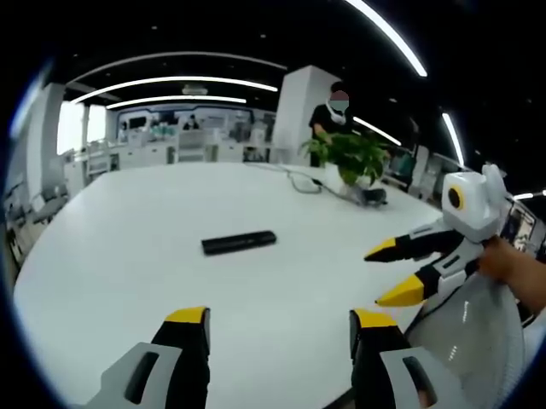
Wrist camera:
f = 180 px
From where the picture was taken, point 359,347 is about 6.1 centimeters away.
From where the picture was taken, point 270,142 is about 345.6 centimeters away.
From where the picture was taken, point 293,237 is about 40.2 centimeters away.
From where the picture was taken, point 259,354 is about 16.1 centimeters away.
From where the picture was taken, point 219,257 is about 29.9 centimeters away.
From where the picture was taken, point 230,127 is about 352.9 centimeters away.
